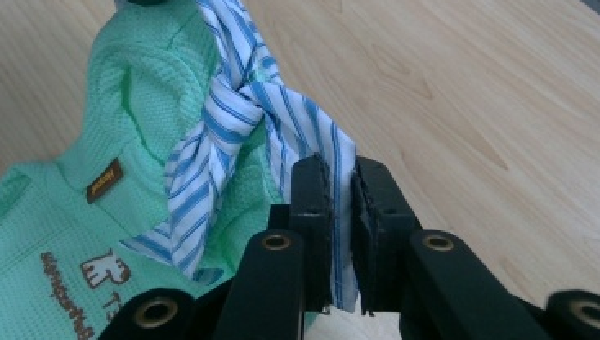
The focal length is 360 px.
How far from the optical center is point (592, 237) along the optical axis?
0.739 ft

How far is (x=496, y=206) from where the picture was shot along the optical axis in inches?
8.99

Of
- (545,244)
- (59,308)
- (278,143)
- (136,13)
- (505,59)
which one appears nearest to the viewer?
(278,143)

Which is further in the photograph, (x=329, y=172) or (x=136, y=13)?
(x=136, y=13)

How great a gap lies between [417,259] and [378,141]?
0.593ft

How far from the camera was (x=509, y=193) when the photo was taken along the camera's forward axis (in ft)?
0.762

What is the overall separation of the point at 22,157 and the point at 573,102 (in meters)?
0.382

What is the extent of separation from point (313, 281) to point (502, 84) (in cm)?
25.6

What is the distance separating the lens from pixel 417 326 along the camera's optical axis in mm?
68

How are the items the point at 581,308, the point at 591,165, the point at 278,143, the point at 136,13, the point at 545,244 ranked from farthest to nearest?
the point at 591,165
the point at 545,244
the point at 136,13
the point at 278,143
the point at 581,308

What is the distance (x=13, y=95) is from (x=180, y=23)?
0.187m

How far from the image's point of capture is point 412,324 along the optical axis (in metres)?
0.070

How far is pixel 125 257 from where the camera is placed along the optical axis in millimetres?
194

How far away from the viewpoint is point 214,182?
103 mm

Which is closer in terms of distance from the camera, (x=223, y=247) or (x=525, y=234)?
(x=223, y=247)

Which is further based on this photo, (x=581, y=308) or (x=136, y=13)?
(x=136, y=13)

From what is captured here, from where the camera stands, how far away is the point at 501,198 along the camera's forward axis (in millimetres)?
231

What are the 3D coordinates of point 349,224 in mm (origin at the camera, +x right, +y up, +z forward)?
(13, -14, 92)

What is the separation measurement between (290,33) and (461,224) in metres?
0.182

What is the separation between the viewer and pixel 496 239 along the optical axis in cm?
22.1

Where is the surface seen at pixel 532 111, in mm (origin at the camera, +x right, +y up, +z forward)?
(172, 43, 257)

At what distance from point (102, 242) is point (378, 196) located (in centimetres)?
17.3

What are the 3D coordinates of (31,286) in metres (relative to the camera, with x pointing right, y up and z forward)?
(-0.139, -0.061, 0.187)
